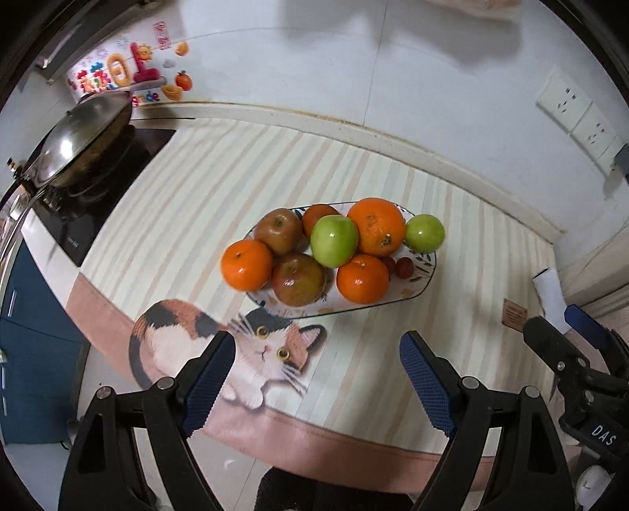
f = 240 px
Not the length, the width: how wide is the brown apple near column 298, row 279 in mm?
about 61 mm
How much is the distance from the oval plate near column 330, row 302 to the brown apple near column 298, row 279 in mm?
about 64 mm
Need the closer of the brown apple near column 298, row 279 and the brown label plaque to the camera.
the brown apple
